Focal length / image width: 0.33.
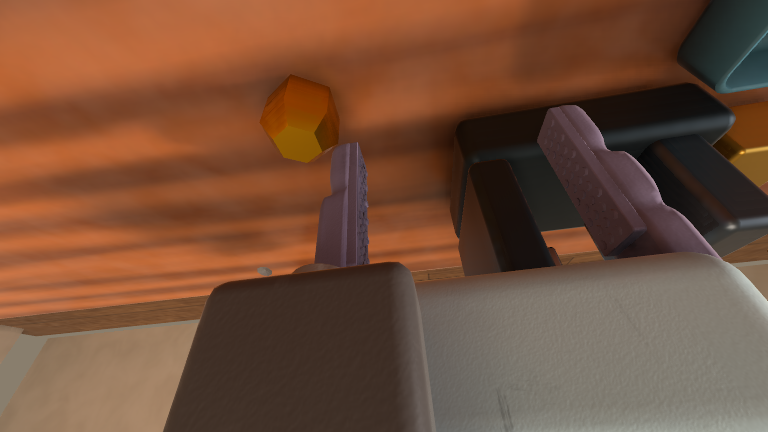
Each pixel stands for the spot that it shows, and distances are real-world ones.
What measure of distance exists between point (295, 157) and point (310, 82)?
0.041 m

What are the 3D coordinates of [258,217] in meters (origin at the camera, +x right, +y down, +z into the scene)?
(-0.115, 0.001, 0.248)

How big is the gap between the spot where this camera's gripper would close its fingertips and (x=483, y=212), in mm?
64

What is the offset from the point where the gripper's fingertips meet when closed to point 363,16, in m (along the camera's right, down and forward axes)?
(-0.001, -0.066, 0.009)

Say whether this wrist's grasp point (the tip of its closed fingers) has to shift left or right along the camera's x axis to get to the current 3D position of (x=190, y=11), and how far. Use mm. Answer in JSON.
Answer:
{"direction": "left", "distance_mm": 77}

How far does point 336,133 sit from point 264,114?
0.038 meters

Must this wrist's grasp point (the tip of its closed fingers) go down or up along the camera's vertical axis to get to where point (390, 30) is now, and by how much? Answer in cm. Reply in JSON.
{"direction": "up", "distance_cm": 6.4}

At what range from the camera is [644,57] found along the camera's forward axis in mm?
147

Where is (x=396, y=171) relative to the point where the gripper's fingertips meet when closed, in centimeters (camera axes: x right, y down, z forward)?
(1.8, -0.9, 9.3)

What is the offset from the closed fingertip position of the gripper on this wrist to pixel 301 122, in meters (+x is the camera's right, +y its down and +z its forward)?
(-0.033, -0.021, 0.019)

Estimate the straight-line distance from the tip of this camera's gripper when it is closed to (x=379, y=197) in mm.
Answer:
119

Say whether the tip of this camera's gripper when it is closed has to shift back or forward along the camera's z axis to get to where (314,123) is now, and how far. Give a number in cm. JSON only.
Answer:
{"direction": "forward", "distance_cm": 2.1}

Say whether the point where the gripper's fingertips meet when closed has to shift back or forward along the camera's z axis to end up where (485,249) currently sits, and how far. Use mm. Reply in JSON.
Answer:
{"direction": "forward", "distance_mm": 19}

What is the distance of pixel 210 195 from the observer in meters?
0.220

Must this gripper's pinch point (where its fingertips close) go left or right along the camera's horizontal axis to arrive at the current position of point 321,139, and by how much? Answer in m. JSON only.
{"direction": "left", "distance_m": 0.025}

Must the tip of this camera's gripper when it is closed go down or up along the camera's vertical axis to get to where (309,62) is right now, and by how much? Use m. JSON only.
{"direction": "up", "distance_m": 0.054}

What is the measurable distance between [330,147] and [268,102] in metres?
0.041

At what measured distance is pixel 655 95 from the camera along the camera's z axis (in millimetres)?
153

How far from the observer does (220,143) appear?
0.588 feet

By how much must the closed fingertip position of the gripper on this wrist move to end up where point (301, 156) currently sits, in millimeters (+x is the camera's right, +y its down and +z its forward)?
(-37, -7, 33)
